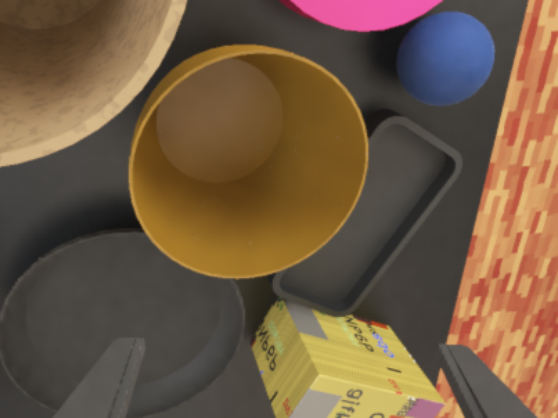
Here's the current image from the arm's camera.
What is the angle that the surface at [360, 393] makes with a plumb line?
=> Approximately 89°.
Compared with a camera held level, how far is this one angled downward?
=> Approximately 57°.
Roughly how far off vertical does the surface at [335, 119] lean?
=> Approximately 8°.
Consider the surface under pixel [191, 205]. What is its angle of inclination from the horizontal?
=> Approximately 75°.
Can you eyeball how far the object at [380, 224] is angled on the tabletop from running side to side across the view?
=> Approximately 56°.
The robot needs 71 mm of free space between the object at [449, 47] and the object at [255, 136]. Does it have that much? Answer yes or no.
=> No.
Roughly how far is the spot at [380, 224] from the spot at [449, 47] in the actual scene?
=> Approximately 112 mm.
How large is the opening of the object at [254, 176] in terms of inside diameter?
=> Approximately 89 mm.
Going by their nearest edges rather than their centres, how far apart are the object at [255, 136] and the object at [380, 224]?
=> Approximately 31 mm.
